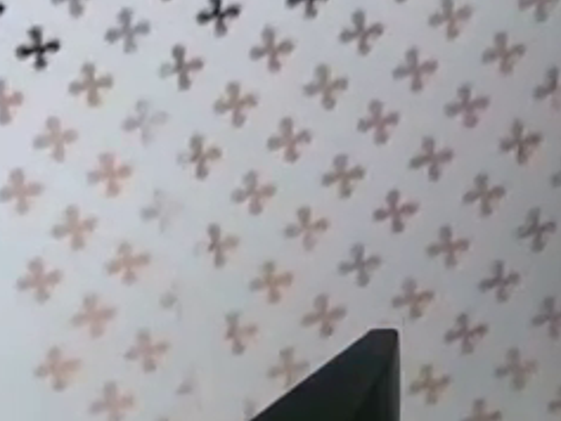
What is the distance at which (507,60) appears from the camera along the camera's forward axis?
0.131 metres

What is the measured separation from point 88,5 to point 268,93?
1.35 inches

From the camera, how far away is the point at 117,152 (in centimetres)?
14.3

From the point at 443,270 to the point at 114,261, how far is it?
0.058 meters

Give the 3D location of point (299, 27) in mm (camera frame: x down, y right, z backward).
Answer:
(-32, 4, -137)

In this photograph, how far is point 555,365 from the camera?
13.2cm

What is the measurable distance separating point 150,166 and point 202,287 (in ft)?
0.075

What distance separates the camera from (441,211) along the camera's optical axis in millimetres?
134

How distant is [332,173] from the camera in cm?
13.7

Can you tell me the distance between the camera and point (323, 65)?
0.447 feet

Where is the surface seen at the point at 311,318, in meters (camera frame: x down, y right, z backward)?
(0.019, 0.006, -0.139)

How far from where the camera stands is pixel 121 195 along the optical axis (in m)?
0.143

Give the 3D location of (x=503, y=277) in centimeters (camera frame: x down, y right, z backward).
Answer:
(1.2, 4.0, -13.3)

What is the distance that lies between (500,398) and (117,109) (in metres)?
0.085

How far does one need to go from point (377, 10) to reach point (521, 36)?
1.02 inches

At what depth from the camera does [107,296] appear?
144 mm

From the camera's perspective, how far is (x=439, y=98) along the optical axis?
13.3 cm

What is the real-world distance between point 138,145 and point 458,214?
5.7cm
